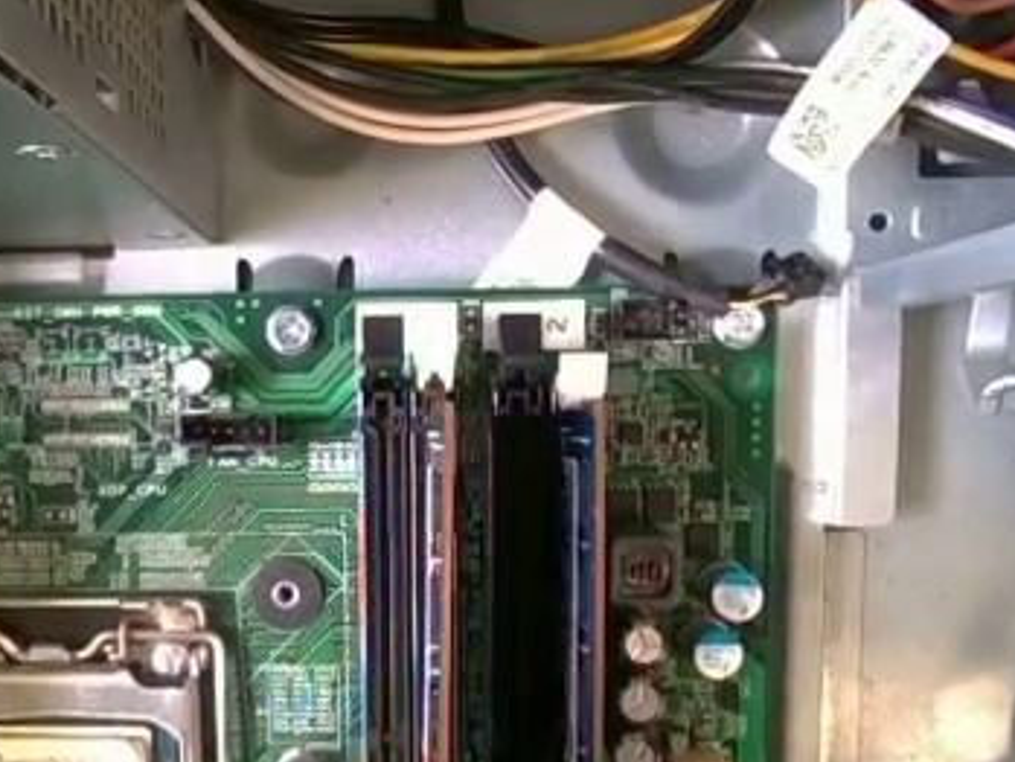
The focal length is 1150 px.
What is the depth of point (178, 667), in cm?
19.3
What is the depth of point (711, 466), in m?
0.188
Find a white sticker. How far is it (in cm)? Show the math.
Location: (891, 45)
Edge pixels: (819, 64), (890, 120)
Size in the image = sqrt((890 - 819)^2 + (120 - 64)^2) = 90 px
Actual size ≈ 1.3 cm
Depth = focal length * actual size / size in the image = 1150 * 1.3 / 90 = 16.6 cm
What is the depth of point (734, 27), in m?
0.176
